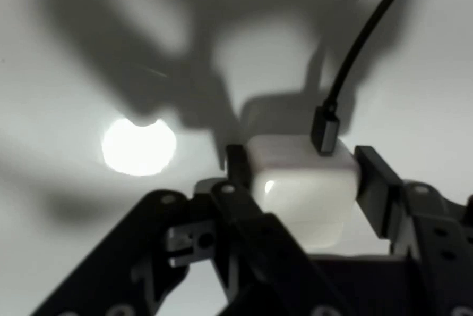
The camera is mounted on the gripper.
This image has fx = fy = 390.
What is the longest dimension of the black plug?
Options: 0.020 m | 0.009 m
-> 0.020 m
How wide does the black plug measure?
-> 0.010 m
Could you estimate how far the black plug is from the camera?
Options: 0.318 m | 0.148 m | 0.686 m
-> 0.148 m
